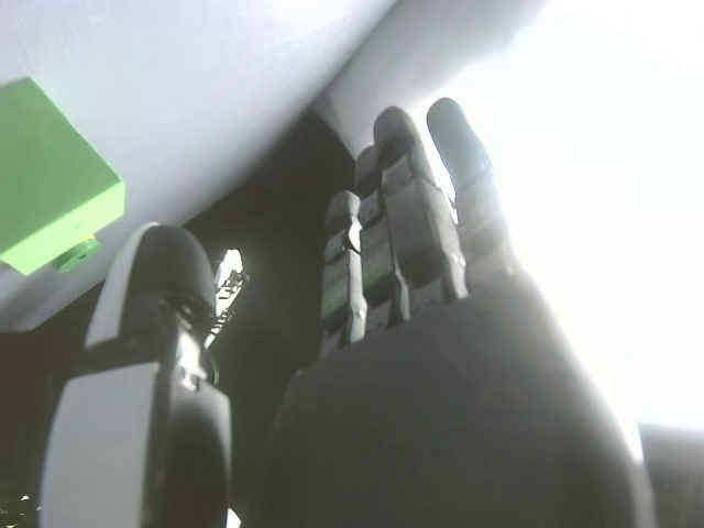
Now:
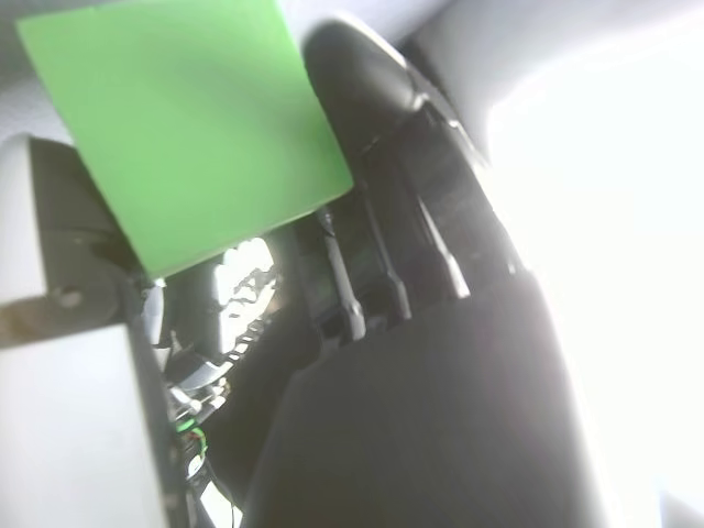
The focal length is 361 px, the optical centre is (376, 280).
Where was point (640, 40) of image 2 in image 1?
[425, 103]
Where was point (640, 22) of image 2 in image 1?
[422, 94]
